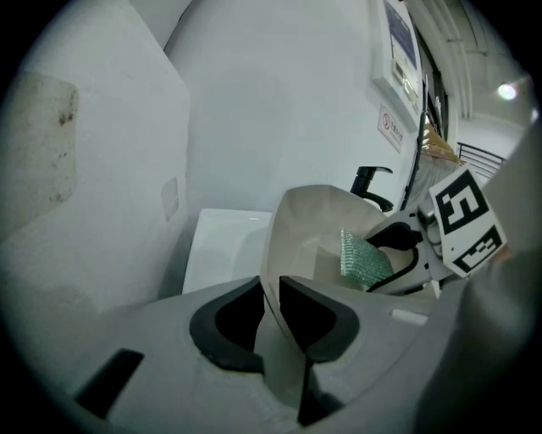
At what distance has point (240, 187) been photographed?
1.011ft

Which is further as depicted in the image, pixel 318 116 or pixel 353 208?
pixel 318 116

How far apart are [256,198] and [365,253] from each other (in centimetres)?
26.6

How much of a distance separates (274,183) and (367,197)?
0.228 metres

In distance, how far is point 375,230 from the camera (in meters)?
0.179

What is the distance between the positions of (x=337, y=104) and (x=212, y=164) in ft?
1.233

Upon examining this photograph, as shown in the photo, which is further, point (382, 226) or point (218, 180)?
point (218, 180)

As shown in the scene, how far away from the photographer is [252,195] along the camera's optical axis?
1.067 feet

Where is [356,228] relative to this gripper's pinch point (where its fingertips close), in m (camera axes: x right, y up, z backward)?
(0.157, 0.027, -0.108)

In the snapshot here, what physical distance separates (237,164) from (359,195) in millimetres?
290

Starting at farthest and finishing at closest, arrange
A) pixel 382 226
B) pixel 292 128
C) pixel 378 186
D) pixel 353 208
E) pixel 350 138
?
1. pixel 378 186
2. pixel 350 138
3. pixel 292 128
4. pixel 353 208
5. pixel 382 226

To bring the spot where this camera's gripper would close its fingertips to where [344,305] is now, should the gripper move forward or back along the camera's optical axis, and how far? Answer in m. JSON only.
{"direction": "back", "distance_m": 0.053}

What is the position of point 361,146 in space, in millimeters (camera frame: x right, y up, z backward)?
(303, 231, -347)

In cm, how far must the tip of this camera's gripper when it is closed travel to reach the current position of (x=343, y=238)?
11.9

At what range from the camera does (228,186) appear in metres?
0.299

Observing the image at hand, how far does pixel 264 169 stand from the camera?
30.2cm

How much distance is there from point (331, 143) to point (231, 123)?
0.878 feet

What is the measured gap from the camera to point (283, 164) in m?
0.305

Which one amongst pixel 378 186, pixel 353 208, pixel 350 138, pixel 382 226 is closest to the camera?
pixel 382 226

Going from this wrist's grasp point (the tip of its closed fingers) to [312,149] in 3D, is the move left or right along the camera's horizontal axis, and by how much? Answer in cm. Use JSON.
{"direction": "right", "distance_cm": 10.3}

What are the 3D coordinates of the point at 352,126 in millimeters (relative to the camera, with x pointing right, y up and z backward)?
(254, 274, -310)

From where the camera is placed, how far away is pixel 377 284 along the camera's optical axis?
129 millimetres

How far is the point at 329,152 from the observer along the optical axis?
12.71 inches

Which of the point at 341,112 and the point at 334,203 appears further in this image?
the point at 341,112

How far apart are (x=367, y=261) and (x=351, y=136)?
0.376 m

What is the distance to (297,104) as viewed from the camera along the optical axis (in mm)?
245

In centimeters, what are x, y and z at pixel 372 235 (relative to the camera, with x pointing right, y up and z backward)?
(17.1, -3.4, -18.2)
